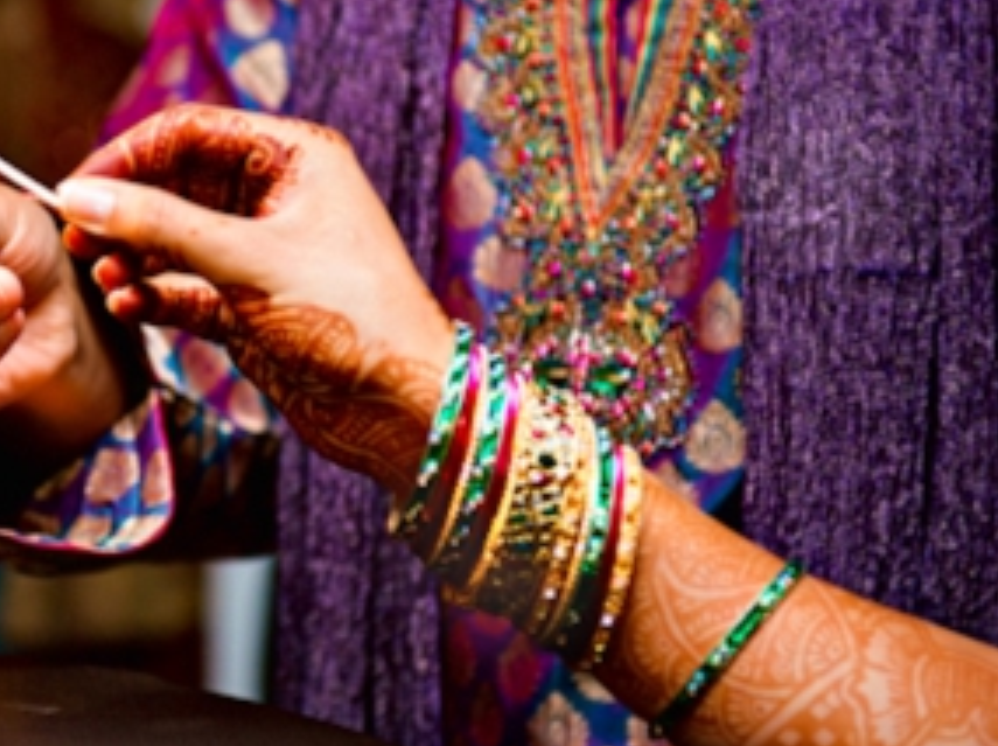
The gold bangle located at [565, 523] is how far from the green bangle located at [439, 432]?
~0.045 meters.

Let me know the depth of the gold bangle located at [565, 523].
~1.057 meters.

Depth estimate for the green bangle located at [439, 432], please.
~1.056 meters.

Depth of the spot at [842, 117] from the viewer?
~1.152 meters.

